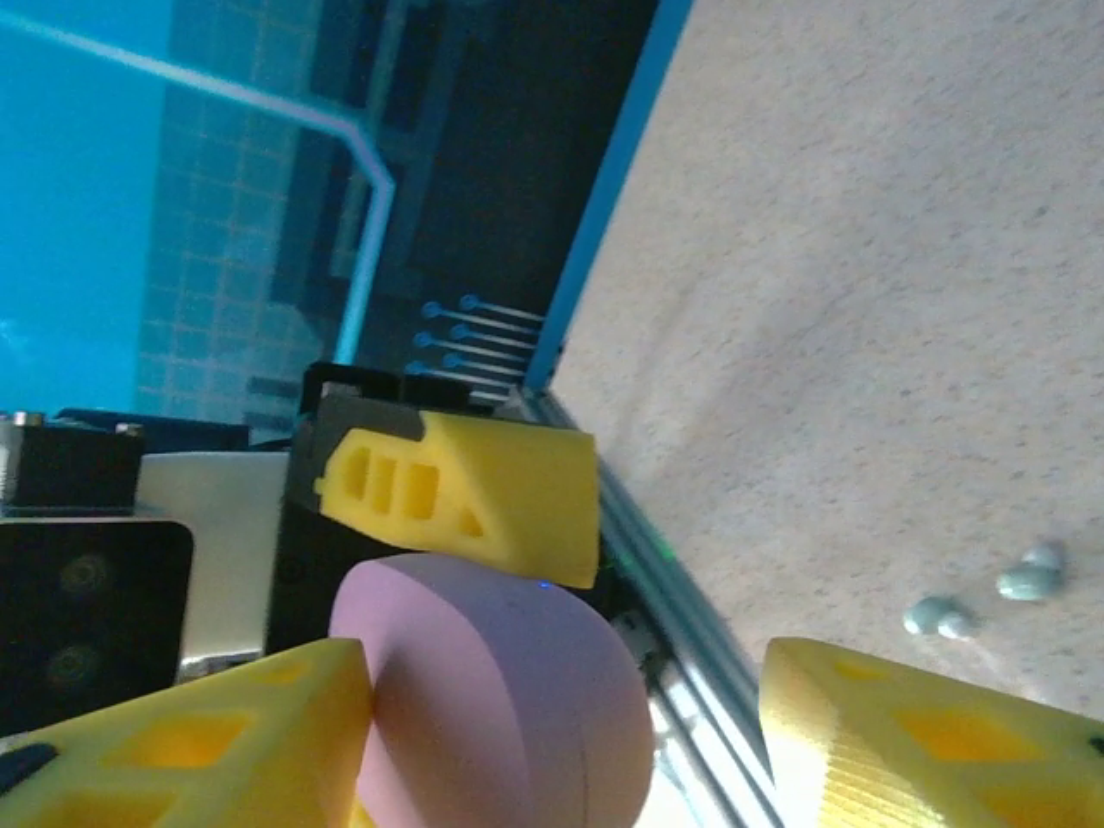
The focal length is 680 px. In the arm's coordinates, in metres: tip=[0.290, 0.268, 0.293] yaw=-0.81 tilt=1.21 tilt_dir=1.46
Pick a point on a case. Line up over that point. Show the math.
Case: pixel (501, 708)
Going straight down, the gripper lands at: (564, 671)
Gap right in the picture ≈ 0.009 m (as if seen from straight overhead; perspective puts the point's pixel left of the landing spot)
Gap up in the picture ≈ -0.005 m
Picture right, in the arm's axes = (cos(yaw), sin(yaw)) = (cos(-0.81), sin(-0.81)) = (0.689, -0.724)
Picture up, in the arm's axes = (-sin(yaw), cos(yaw)) = (0.724, 0.689)
Move = gap right × picture right + gap up × picture up = 0.009 × (0.689, -0.724) + (-0.005) × (0.724, 0.689) = (0.003, -0.010) m
Goal = tip + move = (0.290, 0.268) + (0.003, -0.010) = (0.293, 0.258) m
Distance to move = √(0.003² + (-0.010)²) = 0.010 m
Lined up already (within 0.02 m)? 0.010 < 0.02, so yes
